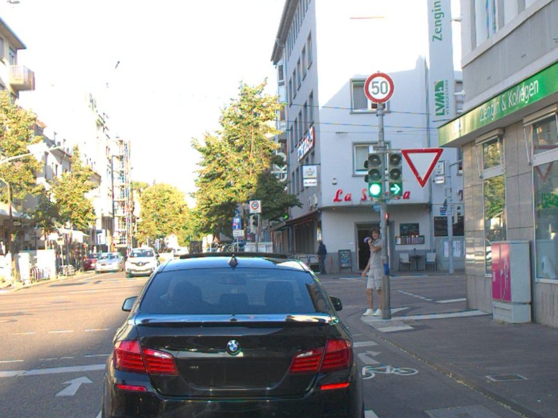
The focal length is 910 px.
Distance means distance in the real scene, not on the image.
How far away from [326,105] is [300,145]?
10989 millimetres

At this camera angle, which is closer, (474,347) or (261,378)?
(261,378)

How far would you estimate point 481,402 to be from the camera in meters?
8.51

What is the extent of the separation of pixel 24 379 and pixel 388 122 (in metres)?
37.9

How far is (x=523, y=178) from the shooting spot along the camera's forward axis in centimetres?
1572

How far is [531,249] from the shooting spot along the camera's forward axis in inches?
598

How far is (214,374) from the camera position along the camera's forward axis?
227 inches

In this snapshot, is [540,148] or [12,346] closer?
[12,346]

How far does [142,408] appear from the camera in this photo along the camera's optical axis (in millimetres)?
5659

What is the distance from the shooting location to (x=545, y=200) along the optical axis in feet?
49.5

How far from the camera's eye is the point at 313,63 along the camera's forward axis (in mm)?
49138

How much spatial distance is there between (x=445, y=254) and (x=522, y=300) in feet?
106

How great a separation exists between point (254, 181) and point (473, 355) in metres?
38.7

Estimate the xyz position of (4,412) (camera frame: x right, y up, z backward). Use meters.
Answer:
(-2.64, -1.86, -8.65)

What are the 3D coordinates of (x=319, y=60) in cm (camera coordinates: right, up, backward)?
(211, 726, -4728)

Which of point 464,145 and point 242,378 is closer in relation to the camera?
point 242,378

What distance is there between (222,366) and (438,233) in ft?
141

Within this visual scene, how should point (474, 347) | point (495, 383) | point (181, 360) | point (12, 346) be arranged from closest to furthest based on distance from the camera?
point (181, 360) → point (495, 383) → point (474, 347) → point (12, 346)

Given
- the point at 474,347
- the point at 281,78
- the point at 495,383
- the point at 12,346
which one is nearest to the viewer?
the point at 495,383

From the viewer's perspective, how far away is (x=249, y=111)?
5034 centimetres

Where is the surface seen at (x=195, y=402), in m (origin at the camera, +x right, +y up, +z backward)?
(-0.54, -1.20, -5.86)

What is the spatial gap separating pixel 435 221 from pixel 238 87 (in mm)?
12706

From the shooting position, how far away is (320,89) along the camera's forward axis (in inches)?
1860
